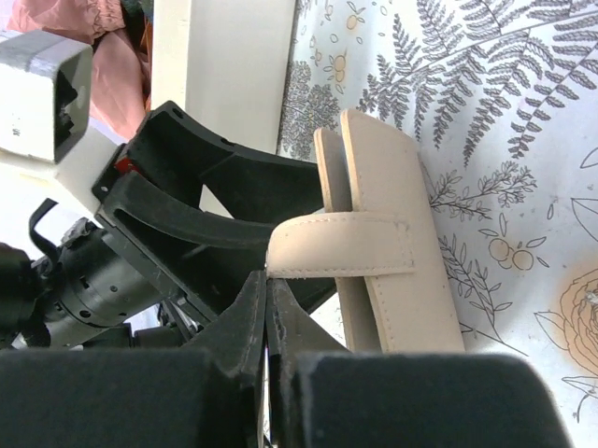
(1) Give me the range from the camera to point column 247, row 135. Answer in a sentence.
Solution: The depth of point column 247, row 135 is 307 millimeters.
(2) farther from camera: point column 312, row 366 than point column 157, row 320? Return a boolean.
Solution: False
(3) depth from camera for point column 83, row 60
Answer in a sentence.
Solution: From where the picture was taken, point column 83, row 60 is about 162 millimeters away.
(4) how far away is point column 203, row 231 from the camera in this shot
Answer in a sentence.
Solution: Looking through the camera, point column 203, row 231 is about 159 millimeters away.
